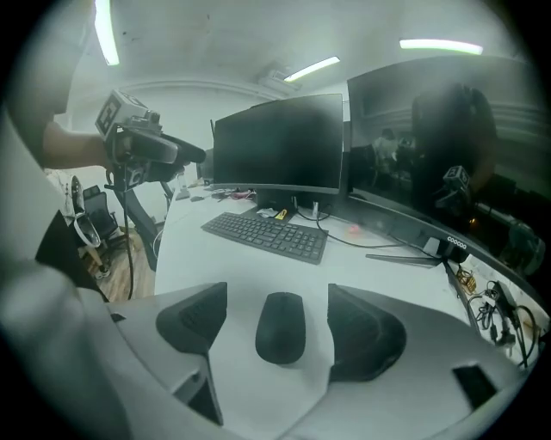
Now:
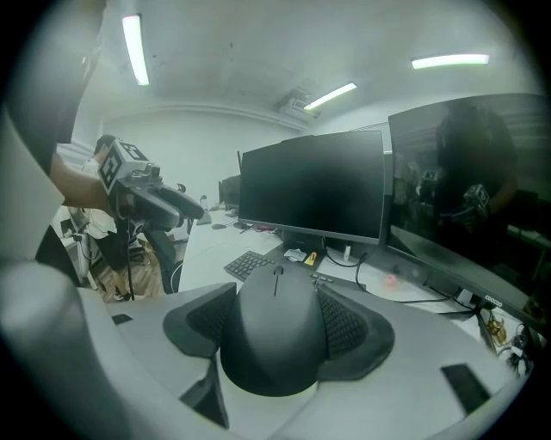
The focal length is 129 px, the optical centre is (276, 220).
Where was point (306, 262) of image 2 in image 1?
[276, 217]
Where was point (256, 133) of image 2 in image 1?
[233, 106]
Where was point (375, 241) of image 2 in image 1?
[337, 190]
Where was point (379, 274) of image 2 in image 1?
[343, 225]
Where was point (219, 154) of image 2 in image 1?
[194, 129]
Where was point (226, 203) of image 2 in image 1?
[205, 178]
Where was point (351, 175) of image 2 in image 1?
[313, 133]
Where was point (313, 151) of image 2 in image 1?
[280, 114]
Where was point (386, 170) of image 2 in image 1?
[345, 128]
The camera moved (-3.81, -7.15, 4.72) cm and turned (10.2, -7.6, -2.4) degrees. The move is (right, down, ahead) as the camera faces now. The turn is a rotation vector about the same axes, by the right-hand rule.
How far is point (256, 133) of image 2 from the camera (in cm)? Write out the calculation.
Match in image 1: (233, 106)
Lens distortion: too large to triangulate
Depth ≈ 294.0 cm
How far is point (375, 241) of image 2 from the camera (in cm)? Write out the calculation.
Match in image 1: (337, 190)
Lens distortion: too large to triangulate
Depth ≈ 29.7 cm
